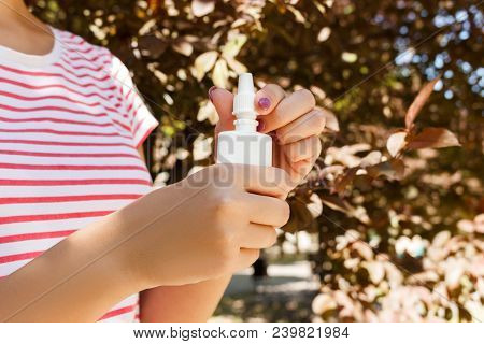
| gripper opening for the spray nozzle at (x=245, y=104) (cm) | 1.2 |
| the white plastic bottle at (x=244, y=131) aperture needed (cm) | 3.2 |
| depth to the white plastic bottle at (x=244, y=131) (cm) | 53.4 |
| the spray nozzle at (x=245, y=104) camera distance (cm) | 54.1 |
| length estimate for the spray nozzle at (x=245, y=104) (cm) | 3.5 |
